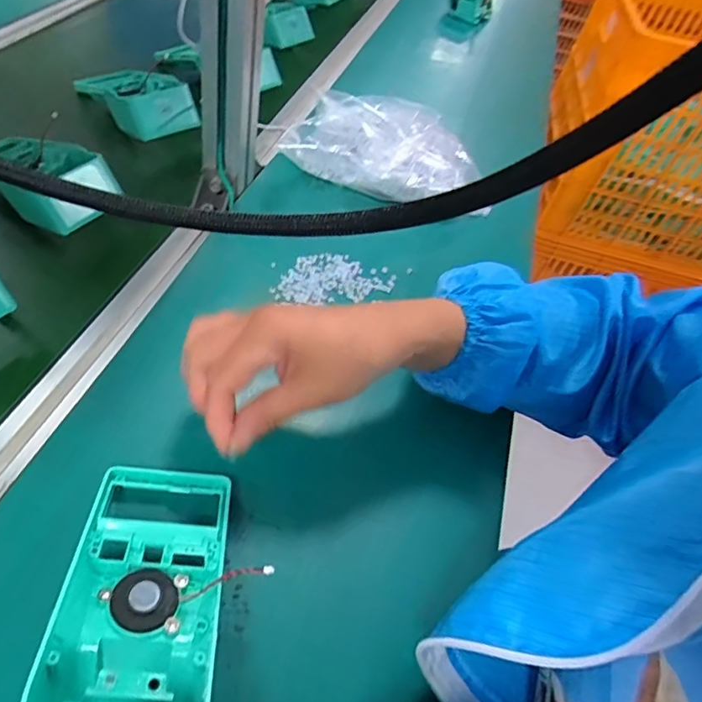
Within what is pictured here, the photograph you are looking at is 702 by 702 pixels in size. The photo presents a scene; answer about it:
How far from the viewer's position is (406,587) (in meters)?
0.342

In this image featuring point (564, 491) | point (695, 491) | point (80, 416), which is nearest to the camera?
point (695, 491)

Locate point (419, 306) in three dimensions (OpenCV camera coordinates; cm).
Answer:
(4.0, -2.8, 33.9)

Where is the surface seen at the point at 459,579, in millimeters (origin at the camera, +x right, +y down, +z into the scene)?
(64, 142, 349)

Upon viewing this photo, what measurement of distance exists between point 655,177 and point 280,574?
108.3 centimetres

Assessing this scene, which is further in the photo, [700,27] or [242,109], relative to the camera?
[700,27]

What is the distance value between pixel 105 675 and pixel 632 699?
238mm

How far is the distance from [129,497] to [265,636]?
115mm

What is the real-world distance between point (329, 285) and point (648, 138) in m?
0.859

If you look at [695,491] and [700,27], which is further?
[700,27]

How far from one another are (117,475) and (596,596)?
0.261 m

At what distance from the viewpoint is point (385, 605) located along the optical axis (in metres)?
0.332

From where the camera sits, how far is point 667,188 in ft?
3.584

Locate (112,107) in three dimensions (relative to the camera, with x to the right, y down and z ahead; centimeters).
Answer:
(-27.5, -28.1, 56.4)

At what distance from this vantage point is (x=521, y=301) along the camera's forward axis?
34.8cm

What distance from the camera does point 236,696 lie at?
278mm

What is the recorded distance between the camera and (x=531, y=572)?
0.251m

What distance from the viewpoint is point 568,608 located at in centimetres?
23.9

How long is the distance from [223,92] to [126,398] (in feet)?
0.920

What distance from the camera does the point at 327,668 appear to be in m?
0.303

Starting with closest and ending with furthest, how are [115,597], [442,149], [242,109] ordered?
[115,597], [242,109], [442,149]

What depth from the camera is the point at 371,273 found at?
0.505 metres
